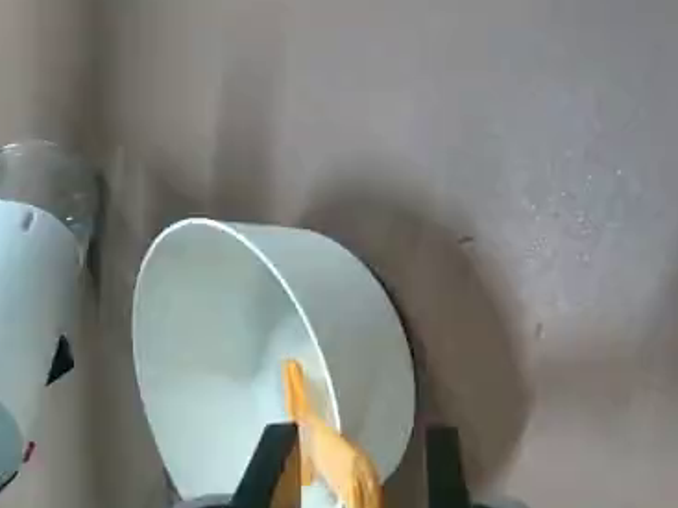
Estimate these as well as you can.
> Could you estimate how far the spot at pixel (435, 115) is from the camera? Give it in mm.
210 millimeters.
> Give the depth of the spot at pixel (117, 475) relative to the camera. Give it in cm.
Close to 43.9 centimeters.
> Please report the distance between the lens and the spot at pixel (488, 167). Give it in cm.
Looks like 20.0 centimeters.
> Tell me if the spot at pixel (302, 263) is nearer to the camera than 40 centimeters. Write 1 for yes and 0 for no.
1
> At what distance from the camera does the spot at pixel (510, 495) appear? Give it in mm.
Roughly 218 millimeters.
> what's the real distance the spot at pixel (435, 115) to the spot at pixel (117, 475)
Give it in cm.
That's roughly 32.6 centimeters.
